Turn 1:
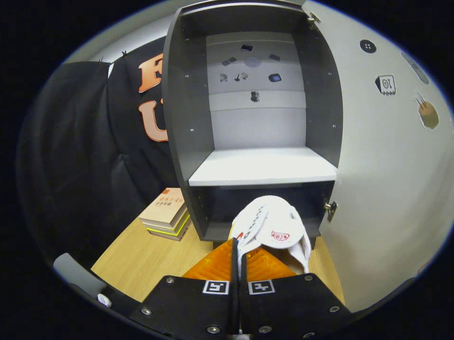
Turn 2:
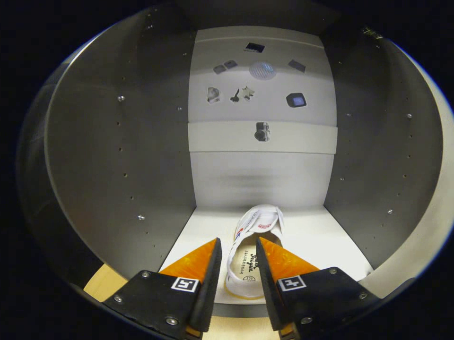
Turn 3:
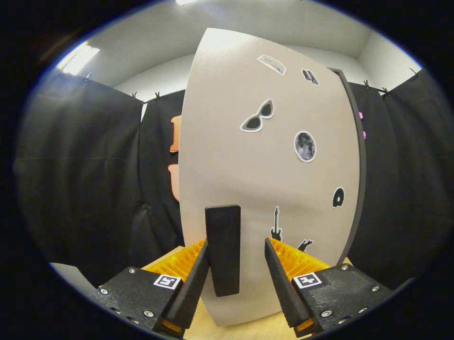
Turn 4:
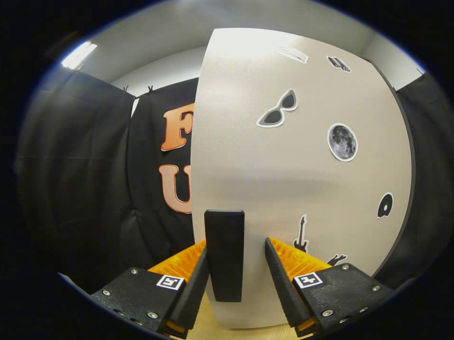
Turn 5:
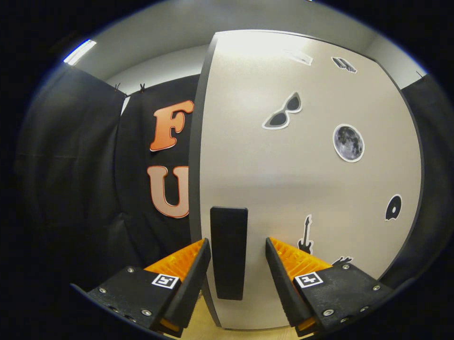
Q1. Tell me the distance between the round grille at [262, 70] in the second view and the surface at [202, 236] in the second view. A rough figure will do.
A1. A string stretched from the round grille at [262, 70] in the second view to the surface at [202, 236] in the second view would measure 43 cm.

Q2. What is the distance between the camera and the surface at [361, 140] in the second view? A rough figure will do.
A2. The image puts the surface at [361, 140] in the second view at a depth of 20 cm.

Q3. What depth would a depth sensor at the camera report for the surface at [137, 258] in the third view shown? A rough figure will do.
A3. The surface at [137, 258] in the third view shown appears at a camera distance of 83 cm.

